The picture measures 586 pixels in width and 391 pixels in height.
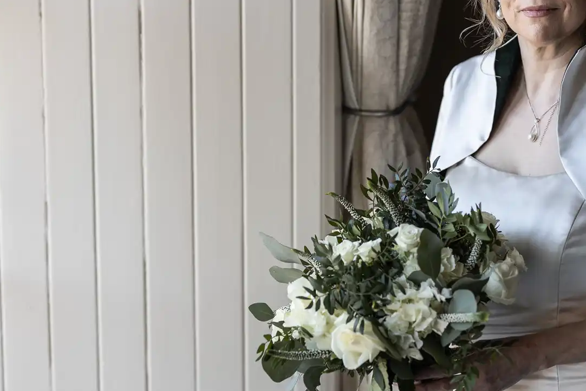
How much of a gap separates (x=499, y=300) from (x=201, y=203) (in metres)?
0.93

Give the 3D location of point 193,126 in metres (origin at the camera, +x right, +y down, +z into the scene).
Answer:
(-0.22, -0.15, 2.43)

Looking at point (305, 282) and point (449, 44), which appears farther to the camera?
point (449, 44)

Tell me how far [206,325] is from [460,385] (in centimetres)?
93

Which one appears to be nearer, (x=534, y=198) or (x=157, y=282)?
(x=534, y=198)

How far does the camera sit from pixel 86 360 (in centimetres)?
251

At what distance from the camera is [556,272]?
6.14 feet

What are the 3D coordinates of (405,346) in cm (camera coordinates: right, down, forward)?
(17, 23, 163)

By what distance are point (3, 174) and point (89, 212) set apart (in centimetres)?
21

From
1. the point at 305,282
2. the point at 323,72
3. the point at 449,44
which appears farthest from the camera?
the point at 449,44

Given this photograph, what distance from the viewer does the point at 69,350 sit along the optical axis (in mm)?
2511

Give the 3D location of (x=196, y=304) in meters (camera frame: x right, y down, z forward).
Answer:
(-0.22, 0.25, 2.48)

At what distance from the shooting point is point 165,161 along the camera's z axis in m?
2.44

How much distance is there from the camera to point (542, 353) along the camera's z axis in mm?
1820

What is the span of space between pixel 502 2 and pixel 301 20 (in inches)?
22.6

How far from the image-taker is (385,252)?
1.69 m

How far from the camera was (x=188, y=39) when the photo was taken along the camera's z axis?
2397mm

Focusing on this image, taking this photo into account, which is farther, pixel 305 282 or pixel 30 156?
pixel 30 156

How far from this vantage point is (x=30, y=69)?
2431 mm

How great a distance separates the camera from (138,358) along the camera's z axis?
98.7 inches

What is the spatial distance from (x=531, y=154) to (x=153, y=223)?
2.98ft

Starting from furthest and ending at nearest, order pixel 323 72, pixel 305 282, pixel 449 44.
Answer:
1. pixel 449 44
2. pixel 323 72
3. pixel 305 282

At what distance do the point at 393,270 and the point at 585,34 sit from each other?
0.66 meters
